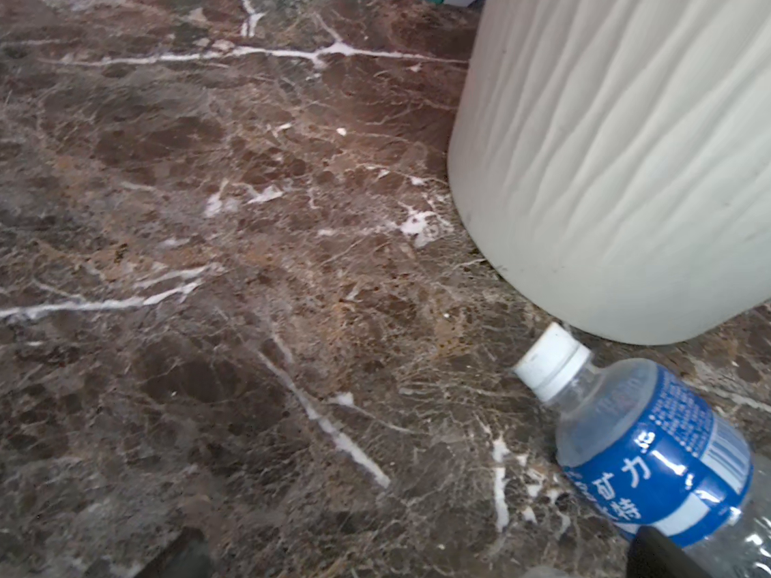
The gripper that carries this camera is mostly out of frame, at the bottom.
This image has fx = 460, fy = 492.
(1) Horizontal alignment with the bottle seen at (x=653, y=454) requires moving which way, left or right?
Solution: Right.
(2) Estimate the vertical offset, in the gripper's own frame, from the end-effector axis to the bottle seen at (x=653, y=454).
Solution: Down by 4.4 cm.
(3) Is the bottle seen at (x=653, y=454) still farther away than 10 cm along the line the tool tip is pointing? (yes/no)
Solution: No.
